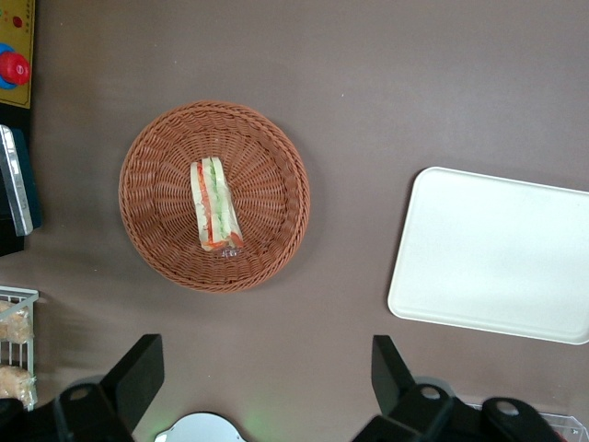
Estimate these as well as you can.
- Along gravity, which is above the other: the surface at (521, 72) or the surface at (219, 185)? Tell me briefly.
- The one that's higher is the surface at (219, 185).
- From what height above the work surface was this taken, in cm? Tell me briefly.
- The lens's height over the work surface is 59 cm.
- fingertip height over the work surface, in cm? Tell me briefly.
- The fingertips are 44 cm off the work surface.
